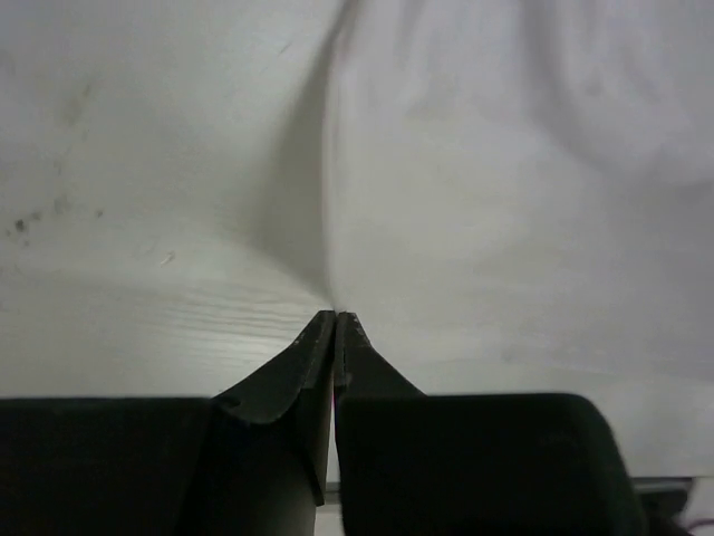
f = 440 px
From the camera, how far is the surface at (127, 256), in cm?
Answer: 18.0
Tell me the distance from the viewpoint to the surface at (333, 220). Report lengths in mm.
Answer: 214
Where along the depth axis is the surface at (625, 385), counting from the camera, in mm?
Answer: 383
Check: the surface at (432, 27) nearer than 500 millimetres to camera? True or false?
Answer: true
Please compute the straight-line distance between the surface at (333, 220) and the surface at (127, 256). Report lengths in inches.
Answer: 3.7
